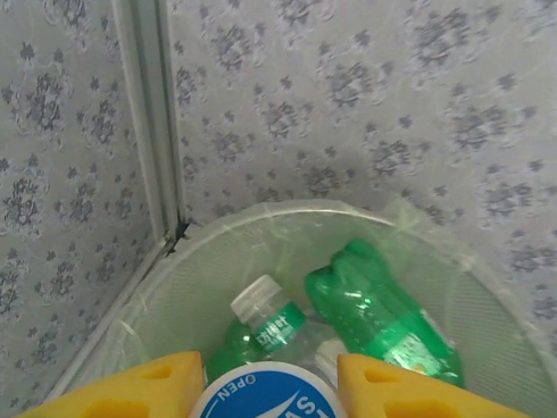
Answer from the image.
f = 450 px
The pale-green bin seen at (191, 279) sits 30.2 cm from the camera.
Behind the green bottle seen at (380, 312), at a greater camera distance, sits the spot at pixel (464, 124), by 8.9 cm.
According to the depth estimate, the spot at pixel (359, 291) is 30.5 cm from the camera.
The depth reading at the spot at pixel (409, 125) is 40.8 cm.
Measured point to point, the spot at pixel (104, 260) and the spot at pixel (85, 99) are 22.0 cm apart.
